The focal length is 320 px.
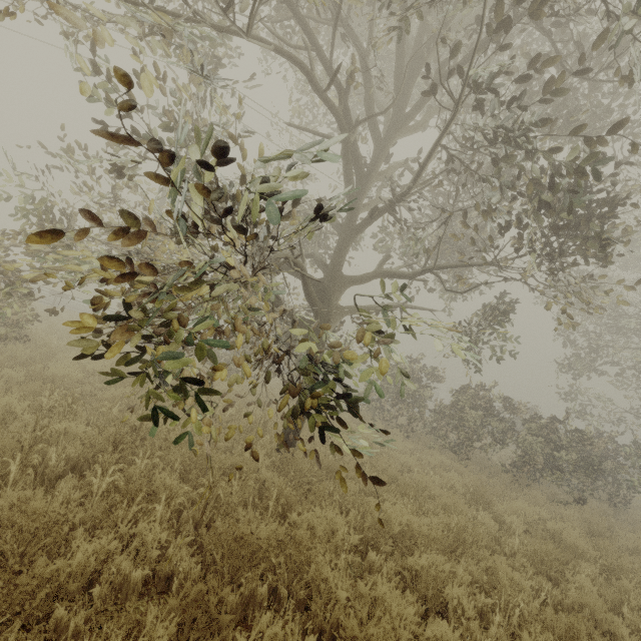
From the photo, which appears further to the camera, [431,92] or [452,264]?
[452,264]

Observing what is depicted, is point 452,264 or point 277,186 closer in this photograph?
point 277,186

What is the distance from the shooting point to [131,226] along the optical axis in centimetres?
183

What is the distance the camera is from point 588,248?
536 cm

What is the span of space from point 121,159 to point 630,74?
250 inches

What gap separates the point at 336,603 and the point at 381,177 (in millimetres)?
7959

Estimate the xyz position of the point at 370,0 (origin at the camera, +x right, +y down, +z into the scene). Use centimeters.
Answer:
(110, -709, 710)

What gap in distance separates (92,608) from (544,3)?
7295mm

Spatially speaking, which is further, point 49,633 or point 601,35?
point 601,35

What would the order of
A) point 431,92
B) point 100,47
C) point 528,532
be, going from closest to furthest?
1. point 100,47
2. point 431,92
3. point 528,532

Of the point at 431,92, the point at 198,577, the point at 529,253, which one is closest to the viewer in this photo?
the point at 198,577

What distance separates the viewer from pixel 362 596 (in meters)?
3.54

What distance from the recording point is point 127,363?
104 inches

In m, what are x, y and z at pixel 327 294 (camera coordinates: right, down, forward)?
(0.15, -0.59, 7.38)

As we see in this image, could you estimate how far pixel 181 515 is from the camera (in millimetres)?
4133

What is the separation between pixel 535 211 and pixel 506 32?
2432 mm

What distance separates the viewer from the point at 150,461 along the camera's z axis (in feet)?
14.1

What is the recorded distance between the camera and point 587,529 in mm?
7875

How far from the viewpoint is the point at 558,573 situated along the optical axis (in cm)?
567

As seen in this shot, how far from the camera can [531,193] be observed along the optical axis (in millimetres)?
4684

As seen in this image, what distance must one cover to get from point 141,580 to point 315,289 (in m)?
5.71

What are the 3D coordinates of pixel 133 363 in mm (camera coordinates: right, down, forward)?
(-1558, 355, 2674)

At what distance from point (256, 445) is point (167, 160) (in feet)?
18.3
